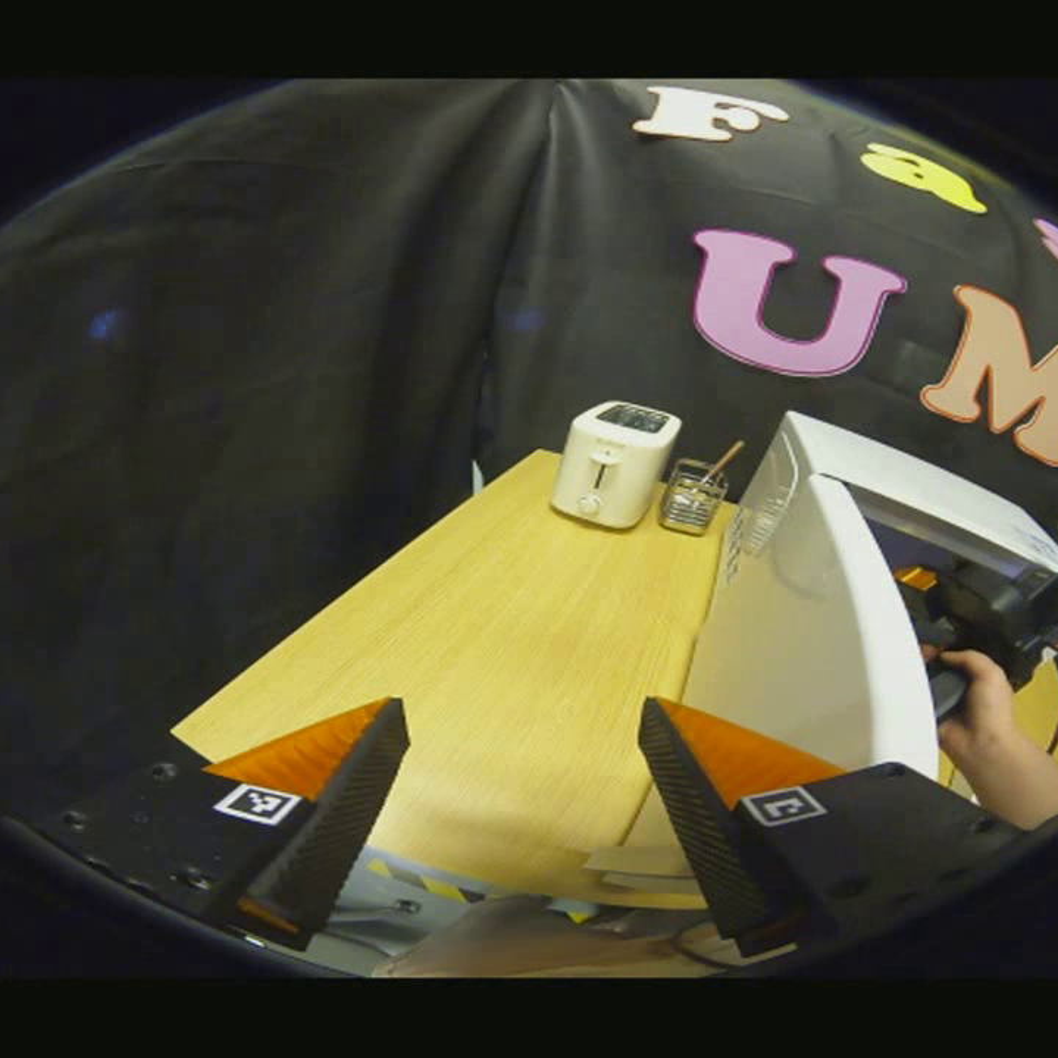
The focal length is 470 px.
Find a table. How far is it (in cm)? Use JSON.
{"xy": [485, 661], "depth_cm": 38.7}
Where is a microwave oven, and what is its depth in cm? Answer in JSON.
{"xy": [838, 588], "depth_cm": 19.2}
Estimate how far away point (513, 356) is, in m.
0.72
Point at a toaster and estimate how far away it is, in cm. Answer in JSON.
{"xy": [614, 463], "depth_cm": 54.4}
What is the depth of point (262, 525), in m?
0.50
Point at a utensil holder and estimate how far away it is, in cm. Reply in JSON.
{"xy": [692, 497], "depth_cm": 64.3}
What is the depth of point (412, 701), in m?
0.34
